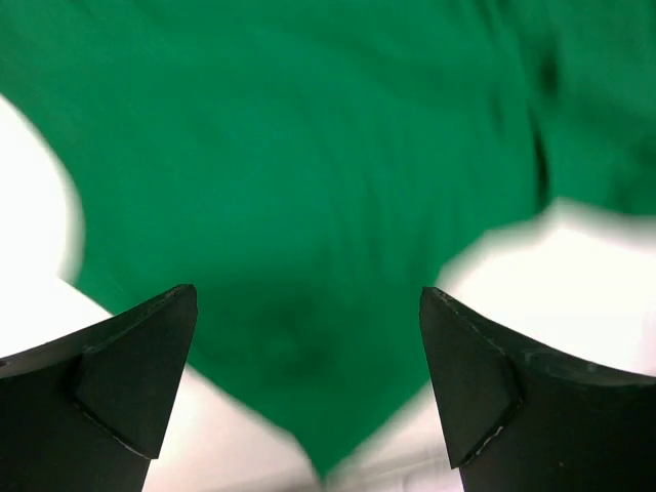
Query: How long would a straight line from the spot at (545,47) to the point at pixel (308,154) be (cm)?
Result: 19.5 cm
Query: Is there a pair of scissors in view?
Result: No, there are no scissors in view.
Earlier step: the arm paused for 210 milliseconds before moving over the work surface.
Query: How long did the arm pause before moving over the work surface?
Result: It paused for 210 milliseconds.
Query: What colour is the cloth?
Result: The cloth is green.
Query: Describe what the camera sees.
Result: A piece of green fabric is spread over a pale, blurry surface and narrows to a point near the bottom of the view. Two dark gripper fingers reach in from the lower left and lower right corners.
